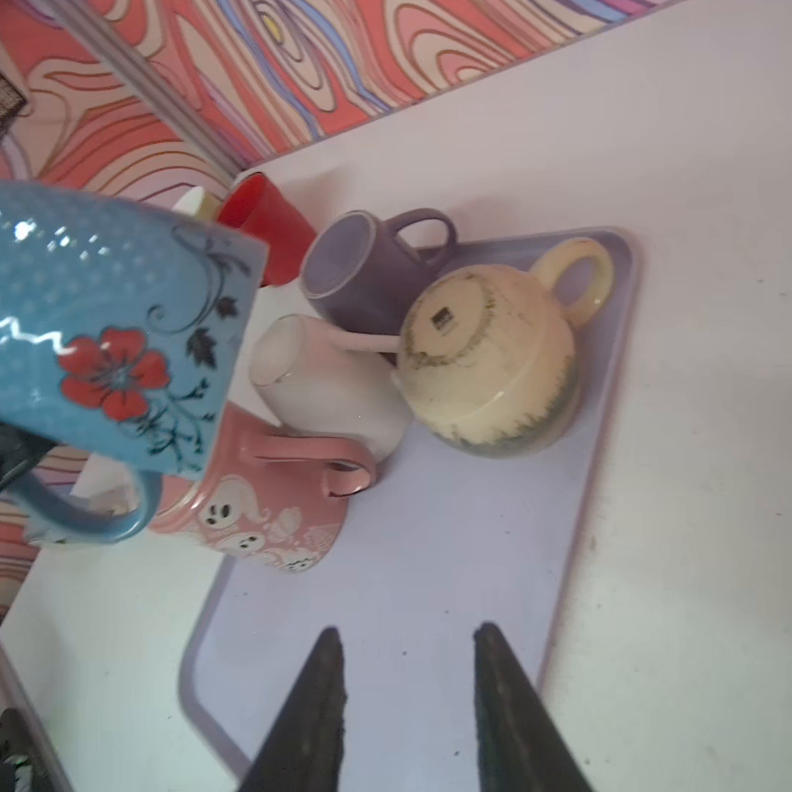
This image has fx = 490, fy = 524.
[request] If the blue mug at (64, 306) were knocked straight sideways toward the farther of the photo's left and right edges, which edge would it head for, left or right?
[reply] right
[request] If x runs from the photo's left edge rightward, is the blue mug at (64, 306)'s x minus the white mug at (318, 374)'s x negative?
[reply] yes
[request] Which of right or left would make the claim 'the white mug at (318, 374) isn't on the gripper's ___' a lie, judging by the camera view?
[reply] left
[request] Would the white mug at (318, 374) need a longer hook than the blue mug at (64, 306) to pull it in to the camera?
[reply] yes
